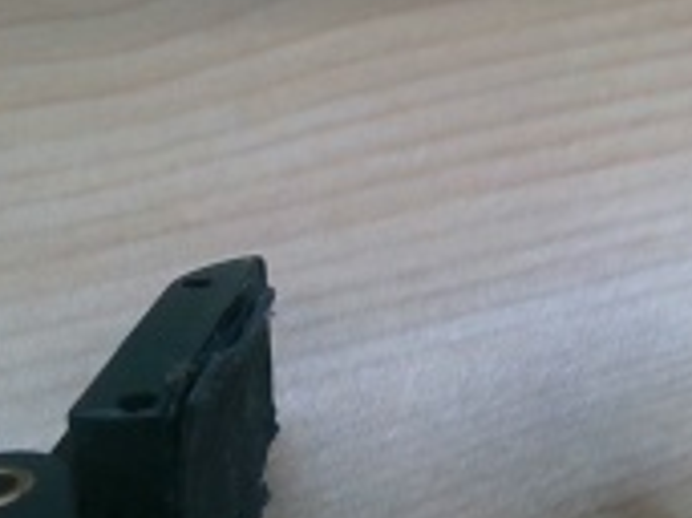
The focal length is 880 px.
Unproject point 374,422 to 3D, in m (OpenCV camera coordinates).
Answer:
(0.004, 0.022, 0.115)

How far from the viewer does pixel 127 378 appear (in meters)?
0.07

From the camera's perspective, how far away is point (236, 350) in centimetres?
8.2

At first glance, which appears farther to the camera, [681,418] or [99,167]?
[99,167]

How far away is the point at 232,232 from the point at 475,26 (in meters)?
0.06

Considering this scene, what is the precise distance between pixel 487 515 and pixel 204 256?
0.177 ft

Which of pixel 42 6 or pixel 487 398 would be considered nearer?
pixel 487 398

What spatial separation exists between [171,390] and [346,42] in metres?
0.10

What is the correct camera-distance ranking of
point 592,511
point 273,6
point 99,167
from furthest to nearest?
1. point 273,6
2. point 99,167
3. point 592,511

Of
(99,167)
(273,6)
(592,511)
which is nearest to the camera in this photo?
(592,511)

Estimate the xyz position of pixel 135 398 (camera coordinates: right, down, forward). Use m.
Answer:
(-0.017, 0.011, 0.071)

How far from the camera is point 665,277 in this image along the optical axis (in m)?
0.13

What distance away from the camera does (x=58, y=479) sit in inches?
2.64

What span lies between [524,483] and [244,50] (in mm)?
86

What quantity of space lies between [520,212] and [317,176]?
0.104 ft

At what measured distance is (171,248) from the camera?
12.9 centimetres

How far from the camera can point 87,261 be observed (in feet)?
0.42

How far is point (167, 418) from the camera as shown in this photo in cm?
6.9

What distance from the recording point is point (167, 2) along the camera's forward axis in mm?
157

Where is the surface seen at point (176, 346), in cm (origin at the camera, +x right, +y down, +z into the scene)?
(-1.5, 0.8, 7.9)

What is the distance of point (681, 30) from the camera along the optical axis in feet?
0.52

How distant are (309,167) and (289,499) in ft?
0.17

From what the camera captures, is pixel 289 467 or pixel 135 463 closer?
pixel 135 463
